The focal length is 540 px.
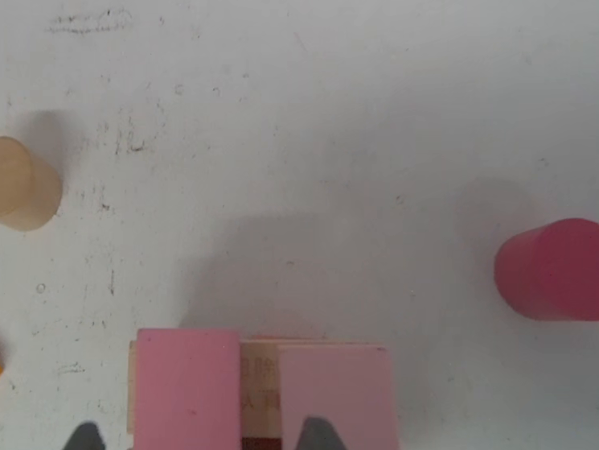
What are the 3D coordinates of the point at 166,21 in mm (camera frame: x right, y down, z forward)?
(-57, -84, 223)

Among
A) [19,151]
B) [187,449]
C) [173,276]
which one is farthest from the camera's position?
[173,276]

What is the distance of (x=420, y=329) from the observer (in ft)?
0.69

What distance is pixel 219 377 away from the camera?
148mm

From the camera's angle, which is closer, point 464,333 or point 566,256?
point 566,256

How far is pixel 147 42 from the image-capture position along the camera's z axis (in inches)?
8.68

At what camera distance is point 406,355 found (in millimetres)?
209

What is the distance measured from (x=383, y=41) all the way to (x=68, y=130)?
0.14 meters

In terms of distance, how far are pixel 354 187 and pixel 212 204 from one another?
2.16 inches

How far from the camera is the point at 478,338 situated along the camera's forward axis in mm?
211

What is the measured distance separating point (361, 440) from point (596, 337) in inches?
4.20

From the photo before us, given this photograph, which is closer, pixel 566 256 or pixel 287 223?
pixel 566 256

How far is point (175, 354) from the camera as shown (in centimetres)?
14.8

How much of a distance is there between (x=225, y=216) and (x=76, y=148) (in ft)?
0.23

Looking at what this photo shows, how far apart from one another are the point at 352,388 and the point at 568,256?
3.24 inches

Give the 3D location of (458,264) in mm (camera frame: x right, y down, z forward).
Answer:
(54, 11, 214)

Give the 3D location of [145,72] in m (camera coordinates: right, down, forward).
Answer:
(-0.066, -0.061, 0.219)

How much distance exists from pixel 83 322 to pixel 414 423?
122mm

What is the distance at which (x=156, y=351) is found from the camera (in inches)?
5.82

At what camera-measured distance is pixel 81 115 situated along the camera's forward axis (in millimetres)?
214

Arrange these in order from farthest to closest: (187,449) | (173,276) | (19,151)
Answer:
1. (173,276)
2. (19,151)
3. (187,449)

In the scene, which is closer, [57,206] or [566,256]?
[566,256]

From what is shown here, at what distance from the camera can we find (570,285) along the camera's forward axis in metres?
0.19
